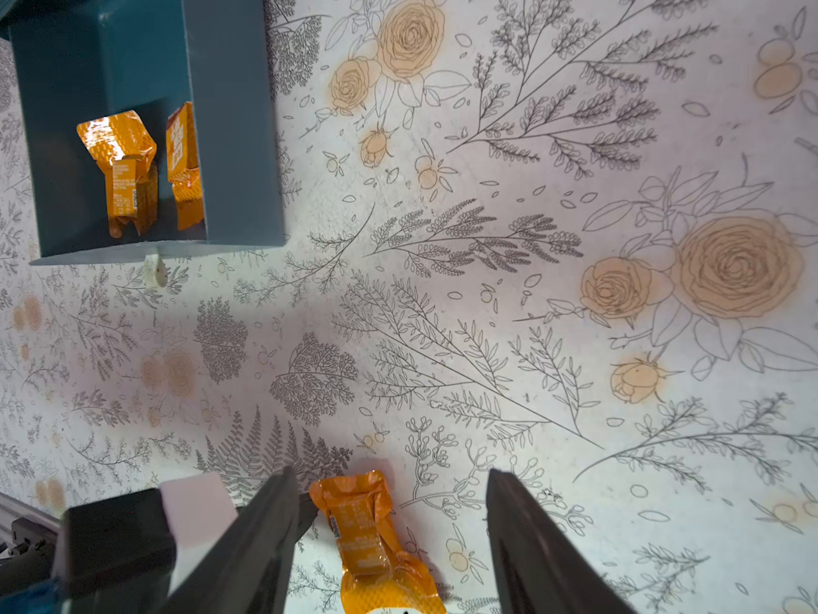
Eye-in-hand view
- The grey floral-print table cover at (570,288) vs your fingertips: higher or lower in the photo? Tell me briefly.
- The grey floral-print table cover at (570,288) is higher in the photo.
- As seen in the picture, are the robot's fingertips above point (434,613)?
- Yes.
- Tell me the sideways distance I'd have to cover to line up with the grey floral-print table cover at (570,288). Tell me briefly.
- About 3.4 inches right.
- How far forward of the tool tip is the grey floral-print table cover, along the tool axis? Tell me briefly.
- Approx. 3.5 inches.
